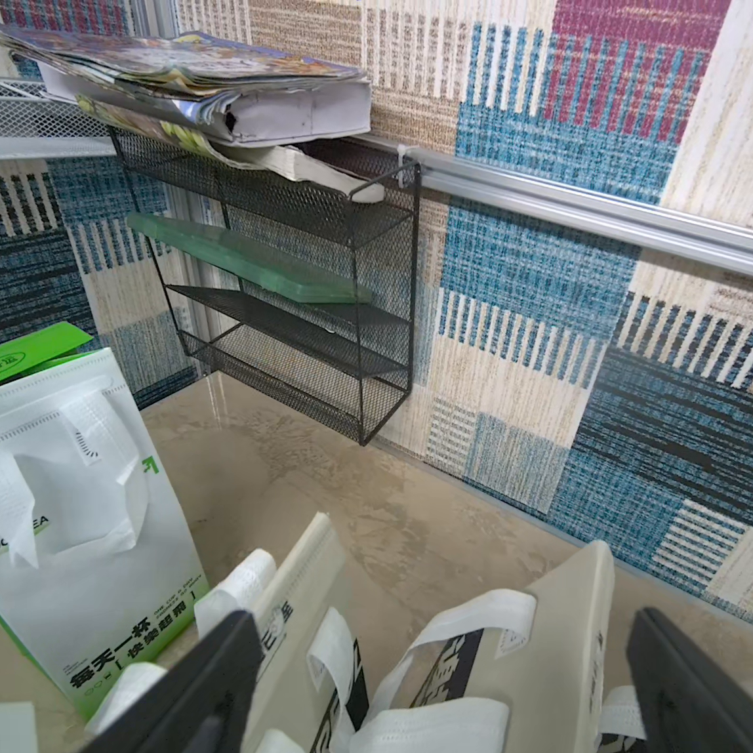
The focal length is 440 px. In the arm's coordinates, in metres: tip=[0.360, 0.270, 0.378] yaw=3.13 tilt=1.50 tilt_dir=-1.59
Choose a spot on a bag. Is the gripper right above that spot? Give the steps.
Bag: at (24, 466)
Where the gripper would land: below the picture
Gap right in the picture ≈ -0.255 m
Gap up in the picture ≈ 0.159 m
Picture right, in the arm's axes = (cos(yaw), sin(yaw)) = (cos(3.13), sin(3.13)) = (-1.000, 0.012)
Picture up, in the arm's axes = (-sin(yaw), cos(yaw)) = (-0.012, -1.000)
Move = gap right · picture right + gap up · picture up = -0.255 · (-1.000, 0.012) + 0.159 · (-0.012, -1.000) = (0.253, -0.162) m
Target = tip + move = (0.360, 0.270) + (0.253, -0.162) = (0.613, 0.108) m
Distance to move = √(0.253² + (-0.162)²) = 0.300 m
Lined up (within 0.02 m)? 0.300 ≥ 0.02, so no
